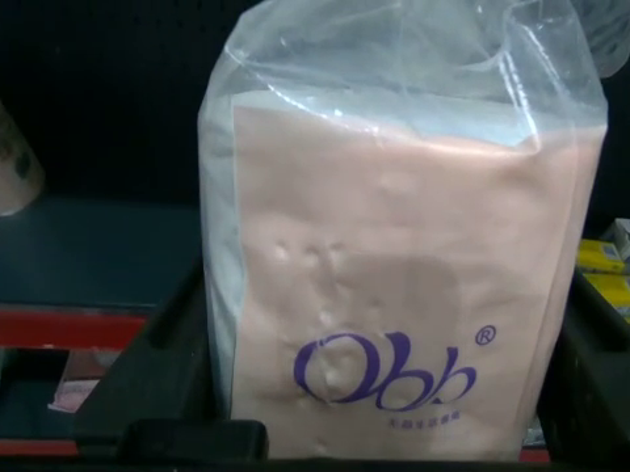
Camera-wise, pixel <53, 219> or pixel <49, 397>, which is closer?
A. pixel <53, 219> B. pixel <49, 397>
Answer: A. pixel <53, 219>
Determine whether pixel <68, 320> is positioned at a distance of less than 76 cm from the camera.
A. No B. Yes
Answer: B. Yes
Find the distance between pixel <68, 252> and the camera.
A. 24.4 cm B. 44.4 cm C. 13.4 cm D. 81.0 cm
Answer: B. 44.4 cm
